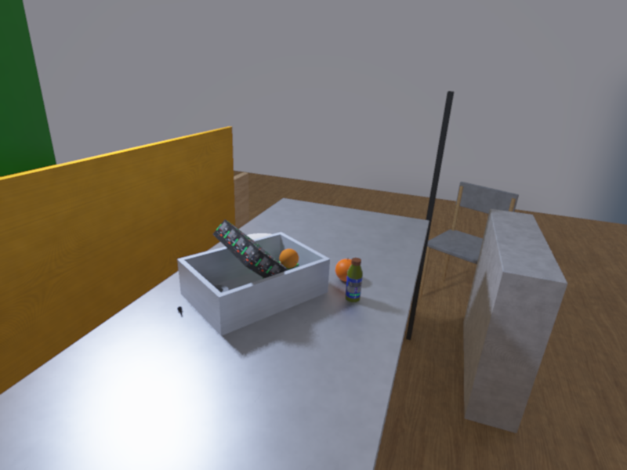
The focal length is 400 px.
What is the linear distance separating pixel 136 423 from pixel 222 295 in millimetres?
335

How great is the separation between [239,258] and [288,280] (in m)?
0.158

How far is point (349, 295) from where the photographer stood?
1.228 metres

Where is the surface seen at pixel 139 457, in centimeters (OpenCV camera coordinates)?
(-31.5, 40.4, 72.2)

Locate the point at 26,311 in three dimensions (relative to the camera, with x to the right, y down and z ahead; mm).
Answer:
(-860, 229, 1190)

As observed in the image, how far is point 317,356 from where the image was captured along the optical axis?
99.7 centimetres

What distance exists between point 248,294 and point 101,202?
70.5 cm

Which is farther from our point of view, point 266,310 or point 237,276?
point 237,276

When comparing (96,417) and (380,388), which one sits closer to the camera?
(96,417)

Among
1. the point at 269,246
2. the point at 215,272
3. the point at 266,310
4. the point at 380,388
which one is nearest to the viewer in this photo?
the point at 380,388

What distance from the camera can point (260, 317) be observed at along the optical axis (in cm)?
112.5

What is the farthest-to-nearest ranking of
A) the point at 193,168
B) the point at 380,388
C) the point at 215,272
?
the point at 193,168, the point at 215,272, the point at 380,388

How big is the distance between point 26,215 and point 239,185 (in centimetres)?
180.2

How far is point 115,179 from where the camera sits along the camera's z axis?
4.692 feet

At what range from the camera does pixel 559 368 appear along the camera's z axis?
238.5 cm

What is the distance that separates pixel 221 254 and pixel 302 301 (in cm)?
30.0

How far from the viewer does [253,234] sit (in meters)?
1.645

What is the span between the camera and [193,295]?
3.755ft

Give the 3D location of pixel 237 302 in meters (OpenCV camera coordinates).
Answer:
(-0.200, 0.179, 1.052)

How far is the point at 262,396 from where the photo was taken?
2.845 ft

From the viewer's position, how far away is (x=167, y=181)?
1700 mm

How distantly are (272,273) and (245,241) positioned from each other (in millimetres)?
120
